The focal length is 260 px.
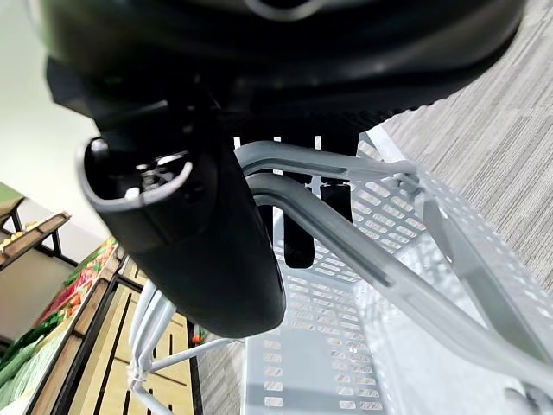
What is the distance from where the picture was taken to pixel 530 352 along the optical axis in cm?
9.8

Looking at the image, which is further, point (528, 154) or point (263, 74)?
point (528, 154)

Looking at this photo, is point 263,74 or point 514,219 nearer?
point 263,74

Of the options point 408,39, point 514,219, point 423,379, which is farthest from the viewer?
point 514,219

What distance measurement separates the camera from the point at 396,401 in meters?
0.28

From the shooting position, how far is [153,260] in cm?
5.5

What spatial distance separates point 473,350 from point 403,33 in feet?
0.31

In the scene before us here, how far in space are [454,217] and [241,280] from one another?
0.15 metres

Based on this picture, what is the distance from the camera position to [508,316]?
11.7 centimetres

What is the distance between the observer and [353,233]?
82 mm

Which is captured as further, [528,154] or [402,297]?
[528,154]

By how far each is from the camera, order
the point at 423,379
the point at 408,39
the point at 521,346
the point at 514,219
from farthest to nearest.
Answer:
the point at 514,219 → the point at 423,379 → the point at 521,346 → the point at 408,39

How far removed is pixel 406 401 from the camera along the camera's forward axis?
11.03 inches

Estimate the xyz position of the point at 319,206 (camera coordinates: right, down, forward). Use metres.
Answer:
(0.014, -0.003, 0.084)

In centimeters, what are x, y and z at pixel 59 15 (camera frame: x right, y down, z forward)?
(-4.0, -3.7, 4.7)

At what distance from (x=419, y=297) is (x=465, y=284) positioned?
0.297 feet

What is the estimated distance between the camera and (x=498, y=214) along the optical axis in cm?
74.0

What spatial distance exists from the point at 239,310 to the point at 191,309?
0.52 inches

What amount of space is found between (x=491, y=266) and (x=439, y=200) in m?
0.05

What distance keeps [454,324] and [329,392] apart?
25.0 cm

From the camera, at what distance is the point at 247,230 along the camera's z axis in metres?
0.06

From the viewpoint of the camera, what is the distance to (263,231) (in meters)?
0.07

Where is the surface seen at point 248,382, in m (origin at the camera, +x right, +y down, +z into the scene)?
(-0.027, 0.163, 0.254)
